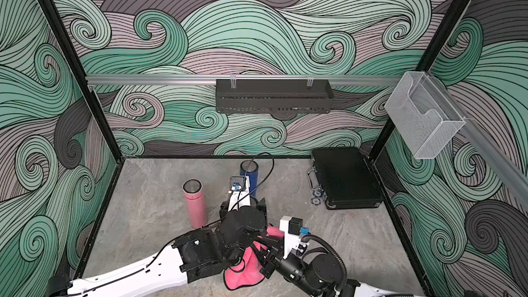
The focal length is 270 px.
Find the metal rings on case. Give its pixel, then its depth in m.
(314, 181), 1.146 m
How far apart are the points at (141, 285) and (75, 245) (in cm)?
66.5
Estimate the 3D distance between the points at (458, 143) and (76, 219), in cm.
128.0
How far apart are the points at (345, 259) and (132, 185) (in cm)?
87.6
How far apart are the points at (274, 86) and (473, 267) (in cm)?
82.4
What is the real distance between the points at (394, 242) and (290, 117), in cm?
62.0
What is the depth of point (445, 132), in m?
0.76
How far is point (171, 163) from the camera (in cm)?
121.9
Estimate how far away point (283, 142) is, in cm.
122.4
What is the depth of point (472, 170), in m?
0.76
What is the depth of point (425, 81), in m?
0.90
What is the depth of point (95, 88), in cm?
101.5
